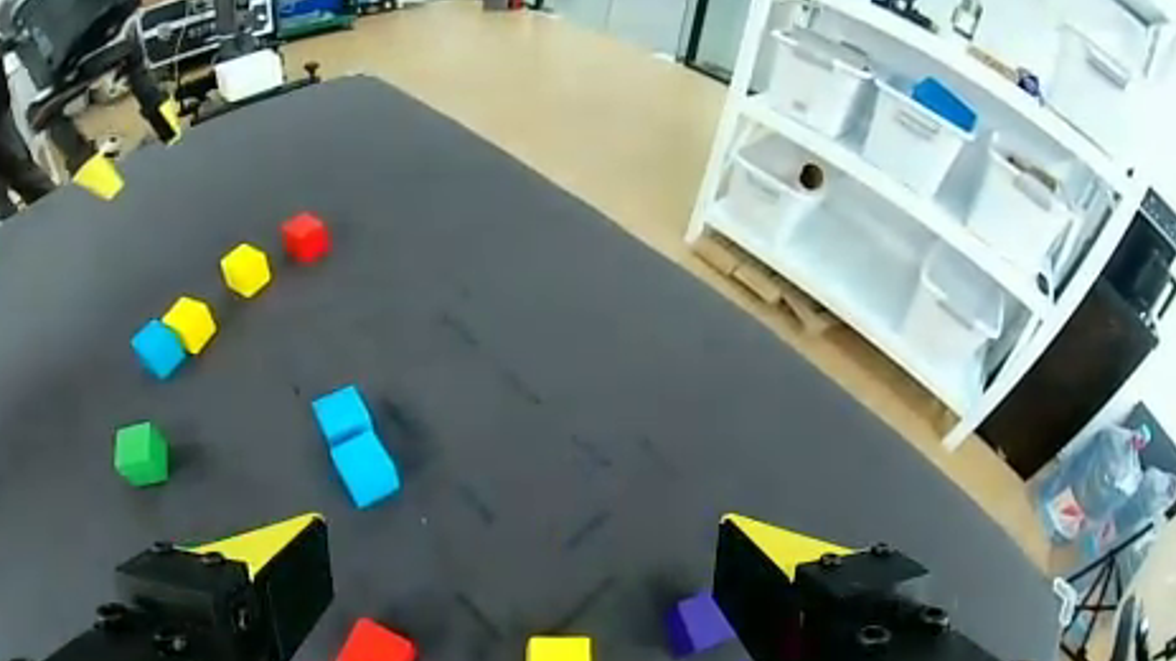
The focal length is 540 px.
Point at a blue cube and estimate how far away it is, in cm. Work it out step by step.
Position in the image: (364, 466)
Edge pixels: (350, 437), (381, 499)
Apparent span = sqrt((381 - 350)**2 + (499 - 437)**2) = 69 px
Real span ~ 4.1 cm
Depth = focal length * real span / apparent span = 540 * 4.1 / 69 = 32.1 cm
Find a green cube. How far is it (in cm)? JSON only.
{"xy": [138, 443], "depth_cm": 27.8}
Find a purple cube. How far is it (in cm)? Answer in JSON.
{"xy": [697, 626], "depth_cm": 24.7}
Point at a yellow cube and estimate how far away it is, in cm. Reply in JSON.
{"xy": [557, 659], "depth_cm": 23.2}
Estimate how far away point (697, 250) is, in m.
1.73
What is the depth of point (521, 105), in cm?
234.1
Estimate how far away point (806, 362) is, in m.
0.43
